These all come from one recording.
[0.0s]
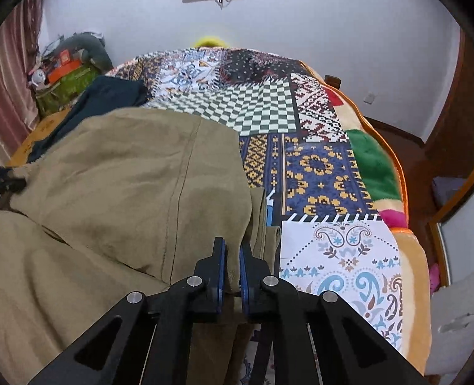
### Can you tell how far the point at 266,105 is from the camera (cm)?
From where the picture was taken, the point at 266,105 is about 33.4 cm away.

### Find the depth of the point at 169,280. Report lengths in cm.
The range from the camera to the point at 169,280 is 11.0 cm.

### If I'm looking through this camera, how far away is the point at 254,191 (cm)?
The point at 254,191 is at a depth of 15.8 cm.

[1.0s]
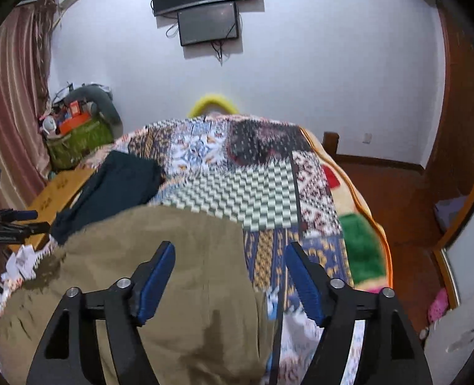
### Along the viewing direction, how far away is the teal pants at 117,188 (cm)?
The distance from the camera to the teal pants at 117,188 is 42.8 cm.

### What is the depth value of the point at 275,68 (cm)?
The distance between the lens and the point at 275,68 is 109.4 cm.

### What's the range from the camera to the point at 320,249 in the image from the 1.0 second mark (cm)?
The depth at the point at 320,249 in the image from the 1.0 second mark is 27.0 cm.

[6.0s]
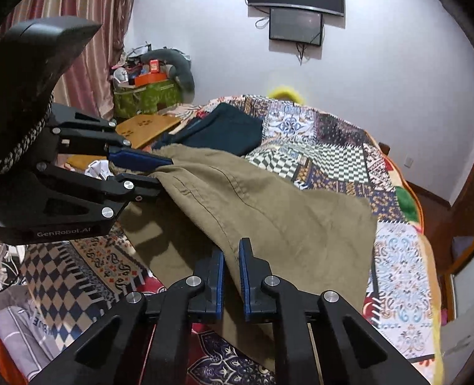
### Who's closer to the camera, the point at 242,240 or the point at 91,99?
The nearer to the camera, of the point at 242,240 and the point at 91,99, is the point at 242,240.

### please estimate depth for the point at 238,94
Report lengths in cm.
The point at 238,94 has a depth from the camera of 152.2 cm.

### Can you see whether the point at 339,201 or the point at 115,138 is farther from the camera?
Between the point at 339,201 and the point at 115,138, the object deeper in the scene is the point at 339,201.

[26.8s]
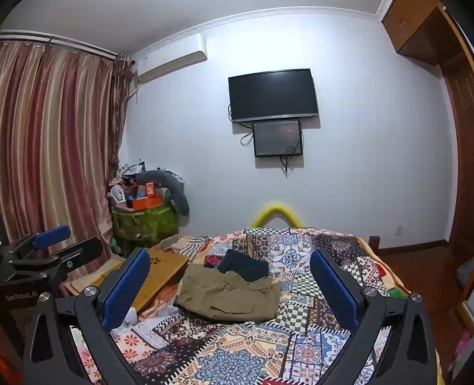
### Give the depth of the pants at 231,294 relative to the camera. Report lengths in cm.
Seen from the camera, the pants at 231,294 lie at a depth of 50.7 cm.

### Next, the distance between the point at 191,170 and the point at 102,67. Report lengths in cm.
The vector from the point at 191,170 to the point at 102,67 has a length of 172.3 cm.

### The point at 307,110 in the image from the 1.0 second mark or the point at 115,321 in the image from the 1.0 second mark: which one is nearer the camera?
Weighing the point at 307,110 in the image from the 1.0 second mark against the point at 115,321 in the image from the 1.0 second mark for camera distance, the nearer is the point at 115,321 in the image from the 1.0 second mark.

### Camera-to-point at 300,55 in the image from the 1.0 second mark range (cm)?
Relative to the camera, the point at 300,55 in the image from the 1.0 second mark sits at a depth of 100.7 cm.

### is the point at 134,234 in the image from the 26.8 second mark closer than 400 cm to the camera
Yes.

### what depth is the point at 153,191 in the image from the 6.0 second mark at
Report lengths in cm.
The range from the camera to the point at 153,191 in the image from the 6.0 second mark is 13.0 cm.

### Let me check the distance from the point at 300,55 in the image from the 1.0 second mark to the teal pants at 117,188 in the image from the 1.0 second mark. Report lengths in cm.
The real-world distance between the point at 300,55 in the image from the 1.0 second mark and the teal pants at 117,188 in the image from the 1.0 second mark is approximately 132.2 cm.

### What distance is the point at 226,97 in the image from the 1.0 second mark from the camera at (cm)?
By my estimate, the point at 226,97 in the image from the 1.0 second mark is 126.1 cm from the camera.

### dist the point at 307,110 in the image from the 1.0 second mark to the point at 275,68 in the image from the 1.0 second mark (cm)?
distance from the point at 307,110 in the image from the 1.0 second mark to the point at 275,68 in the image from the 1.0 second mark is roughly 38.9 cm

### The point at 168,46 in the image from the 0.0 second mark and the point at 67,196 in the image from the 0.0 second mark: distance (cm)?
The Euclidean distance from the point at 168,46 in the image from the 0.0 second mark to the point at 67,196 in the image from the 0.0 second mark measures 144.4 cm.

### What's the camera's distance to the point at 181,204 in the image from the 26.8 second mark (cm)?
The camera is separated from the point at 181,204 in the image from the 26.8 second mark by 179.5 cm.

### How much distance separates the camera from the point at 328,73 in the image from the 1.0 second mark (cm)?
The point at 328,73 in the image from the 1.0 second mark sits 105.3 cm from the camera.

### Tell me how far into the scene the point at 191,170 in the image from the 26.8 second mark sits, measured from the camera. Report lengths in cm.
The z-distance from the camera to the point at 191,170 in the image from the 26.8 second mark is 181.0 cm.

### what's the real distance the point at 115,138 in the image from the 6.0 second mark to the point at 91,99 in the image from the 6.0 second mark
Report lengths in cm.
The estimated distance from the point at 91,99 in the image from the 6.0 second mark to the point at 115,138 in the image from the 6.0 second mark is 179.2 cm.

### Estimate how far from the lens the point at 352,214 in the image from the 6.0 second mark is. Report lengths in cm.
The distance between the lens and the point at 352,214 in the image from the 6.0 second mark is 28.5 cm.

